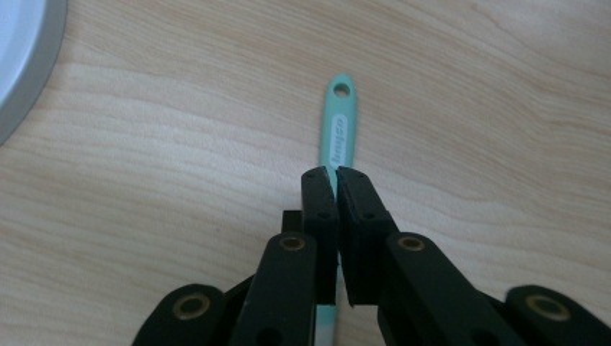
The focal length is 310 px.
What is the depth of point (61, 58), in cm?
14.7
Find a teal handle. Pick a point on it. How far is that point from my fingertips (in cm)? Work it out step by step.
Where the fingertips would meet: at (329, 191), depth: about 11.2 cm
Teal handle: at (337, 139), depth: about 14.1 cm
Forward = object depth - fingertip depth = 14.1 - 11.2 = 2.9 cm
Right of the fingertips: about 0.6 cm
Down from the fingertips: about -2.2 cm
Straight-line distance = sqrt(forward^2 + right^2 + down^2) = sqrt(2.9^2 + 0.6^2 + (-2.2)^2) = 3.7 cm
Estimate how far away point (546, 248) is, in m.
0.140
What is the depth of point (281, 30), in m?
0.154
